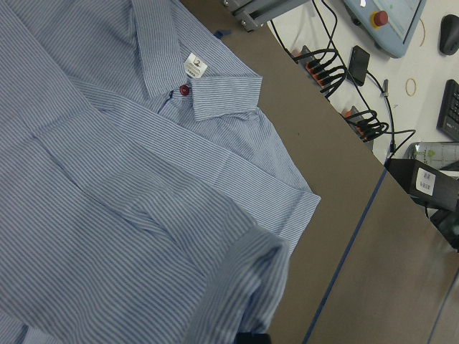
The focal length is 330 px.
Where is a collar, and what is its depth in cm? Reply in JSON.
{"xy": [216, 89], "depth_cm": 40.9}
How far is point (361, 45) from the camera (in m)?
0.717
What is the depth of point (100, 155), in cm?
32.2
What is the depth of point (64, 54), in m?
0.325
